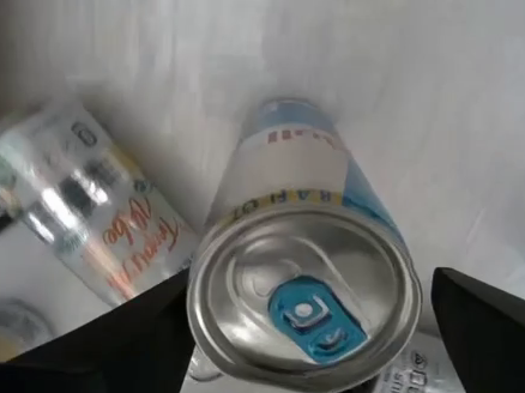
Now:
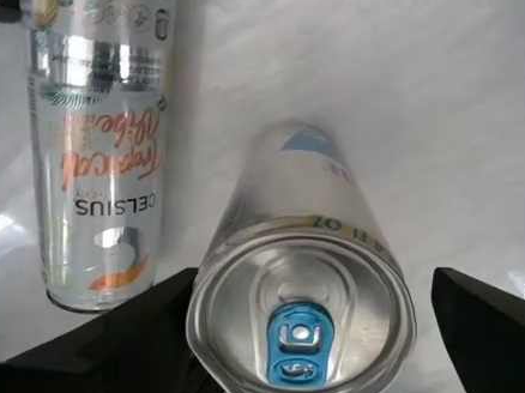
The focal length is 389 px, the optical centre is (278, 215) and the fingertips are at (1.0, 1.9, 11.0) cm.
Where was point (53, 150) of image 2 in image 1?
[98, 279]
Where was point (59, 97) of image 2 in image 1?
[69, 244]
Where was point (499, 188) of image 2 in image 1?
out of view
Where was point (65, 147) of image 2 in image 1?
[103, 272]
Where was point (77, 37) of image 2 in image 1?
[46, 192]
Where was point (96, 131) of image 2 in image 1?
[109, 246]
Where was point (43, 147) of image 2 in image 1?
[91, 283]
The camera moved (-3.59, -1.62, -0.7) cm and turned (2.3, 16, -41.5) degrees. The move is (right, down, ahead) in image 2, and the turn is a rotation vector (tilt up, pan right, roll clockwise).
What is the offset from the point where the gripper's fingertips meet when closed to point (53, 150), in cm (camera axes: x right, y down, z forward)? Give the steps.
In image 1: (98, 279)
Lens distortion: small
Without the rotation = (98, 279) rotated by (-2.3, -16, 41.5) degrees = (-51, 102)
Disparity in x = -51 - 53 = -104 px
Pixels from centre = -51 - 278 = -329 px
Depth = (focal length · move right - pixels from centre · move ahead) / disparity = (389 · (-3.59) - (-329) · (-0.7)) / (-104) = (-1396.51 - 230.3) / (-104) = -1626.81 / (-104) = 15.6 cm
Right of the camera = (x - centre x) · depth / focal length = (53 - 278) · 15.6 / 389 = -9.0 cm
Down from the camera = (y - centre y) · depth / focal length = (150 - 215) · 15.6 / 389 = -2.6 cm
Offset = (right, down, depth) - fingertips = (-9.0, -2.6, 15.6) - (1.0, 1.9, 11.0) = (-10.0, -4.5, 4.6) cm
Between the fingers? no
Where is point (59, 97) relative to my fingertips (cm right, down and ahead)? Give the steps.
In image 1: (69, 244)
Lens distortion: small
Without the rotation = (69, 244) rotated by (-2.3, -16, 41.5) degrees = (-51, 46)
Disparity in x = -51 - 59 = -110 px
Pixels from centre = -51 - 278 = -329 px
Depth = (focal length · move right - pixels from centre · move ahead) / disparity = (389 · (-3.59) - (-329) · (-0.7)) / (-110) = (-1396.51 - 230.3) / (-110) = -1626.81 / (-110) = 14.8 cm
Right of the camera = (x - centre x) · depth / focal length = (59 - 278) · 14.8 / 389 = -8.3 cm
Down from the camera = (y - centre y) · depth / focal length = (97 - 215) · 14.8 / 389 = -4.5 cm
Offset = (right, down, depth) - fingertips = (-8.3, -4.5, 14.8) - (1.0, 1.9, 11.0) = (-9.3, -6.4, 3.8) cm
Between the fingers? no
